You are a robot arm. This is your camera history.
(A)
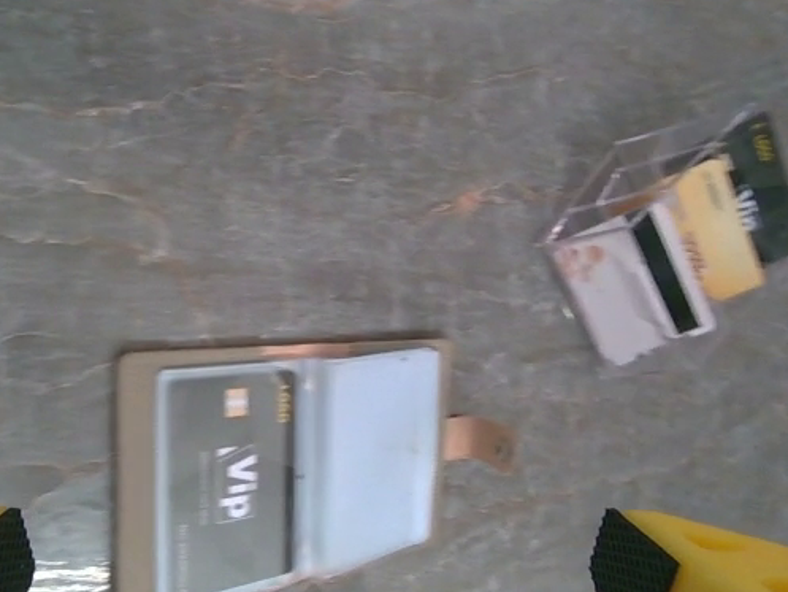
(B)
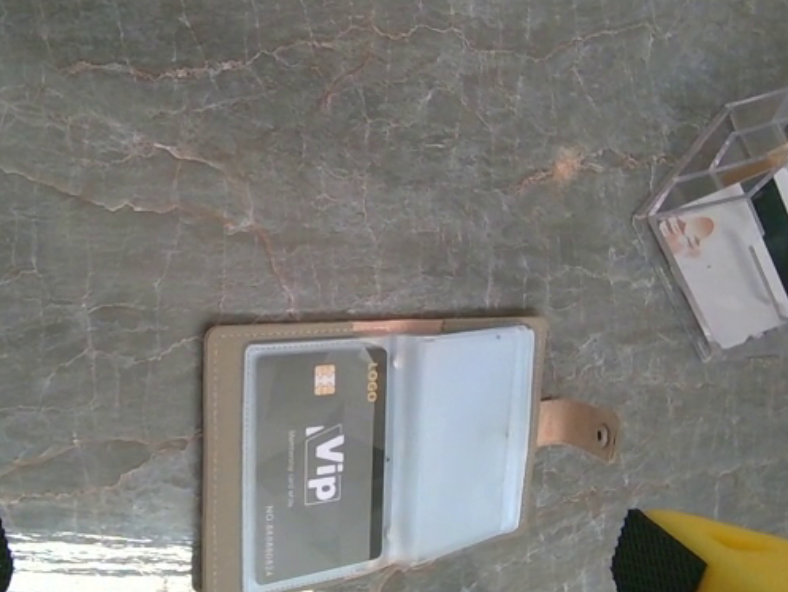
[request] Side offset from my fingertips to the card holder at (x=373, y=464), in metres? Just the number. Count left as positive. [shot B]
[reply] -0.024
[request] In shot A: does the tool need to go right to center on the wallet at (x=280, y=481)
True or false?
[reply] False.
